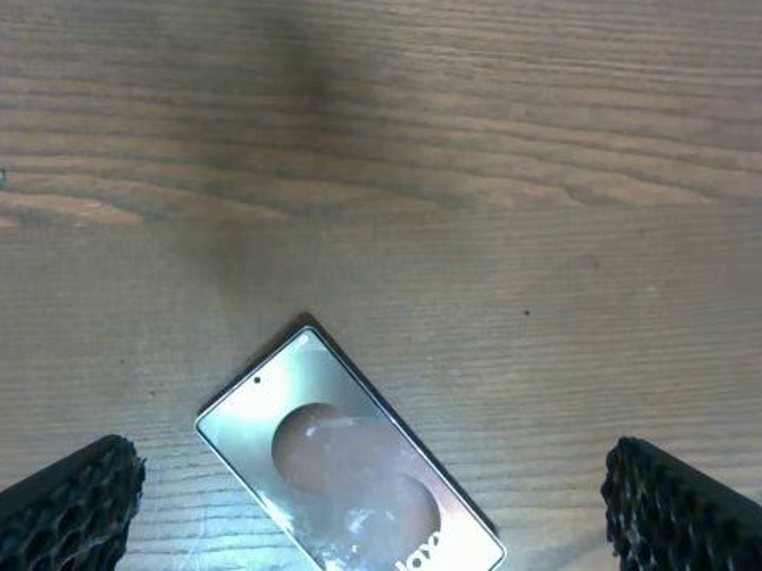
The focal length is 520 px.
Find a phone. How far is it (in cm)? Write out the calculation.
Location: (300, 427)
Opposite edges: (291, 538), (410, 434)
Apparent size = sqrt((410 - 291)^2 + (538 - 434)^2) = 158 px
Real size: about 7.9 cm
Distance from the camera = focal length * real size / apparent size = 520 * 7.9 / 158 = 26.0 cm
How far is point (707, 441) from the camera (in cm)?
30.6
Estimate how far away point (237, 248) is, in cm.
27.1
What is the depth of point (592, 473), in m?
0.292
